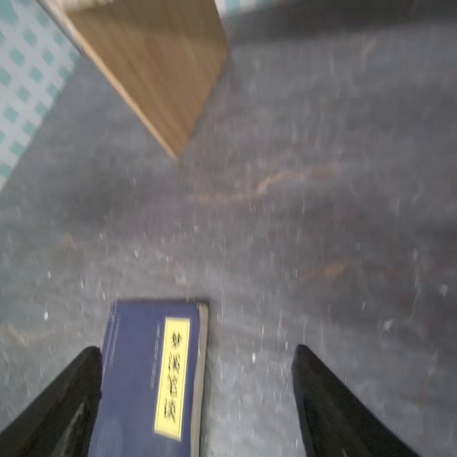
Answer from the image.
Relative to the gripper, how far over to the left or right is the blue book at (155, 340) in inches? -> left 1.6
Relative to the gripper, how far over to the left or right is the yellow label in inches? -> left 0.9
As the gripper's camera sees it, which way, up or down, to aim at the yellow label? -> down
Estimate depth: the blue book. In inches, please. -> 10.6
How far ahead of the fingertips is the yellow label, measured along the gripper's pointing direction in inches? -> 3.4
